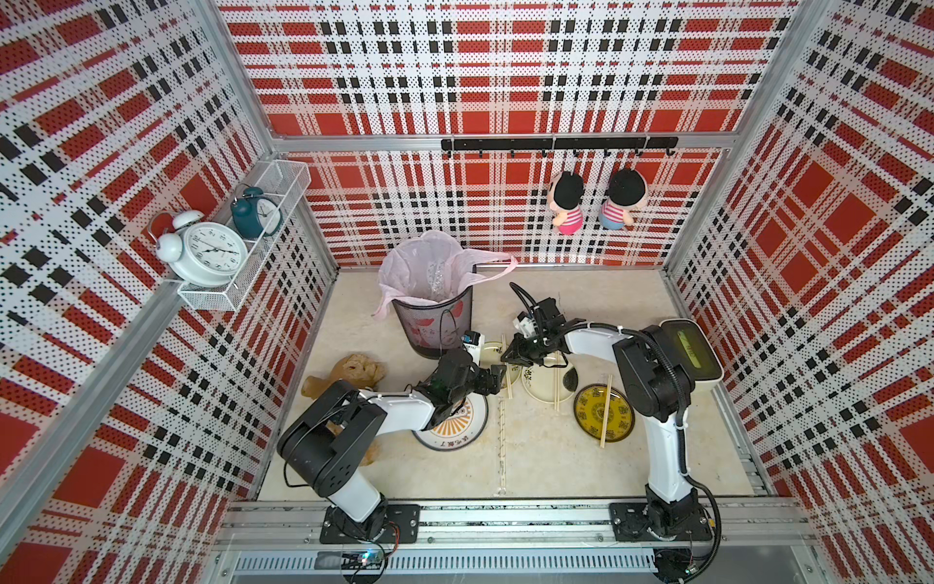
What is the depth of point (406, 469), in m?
0.833
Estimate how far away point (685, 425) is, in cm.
57.9
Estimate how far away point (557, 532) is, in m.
0.744
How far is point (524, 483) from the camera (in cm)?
80.6
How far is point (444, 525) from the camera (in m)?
0.760
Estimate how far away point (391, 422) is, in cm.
55.7
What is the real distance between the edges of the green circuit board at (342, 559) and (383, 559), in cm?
10.4
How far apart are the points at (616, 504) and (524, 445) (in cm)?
22.9
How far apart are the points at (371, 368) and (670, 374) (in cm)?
70.9
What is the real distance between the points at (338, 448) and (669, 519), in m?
0.593
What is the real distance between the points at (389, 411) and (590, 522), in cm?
53.2
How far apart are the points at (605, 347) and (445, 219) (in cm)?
69.6
